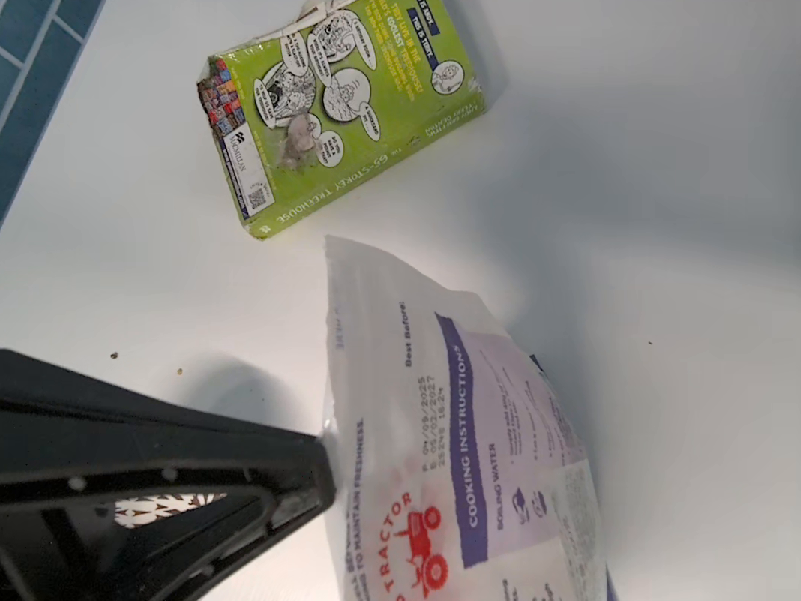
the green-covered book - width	13 centimeters.
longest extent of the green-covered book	19 centimeters.
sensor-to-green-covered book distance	36 centimeters.
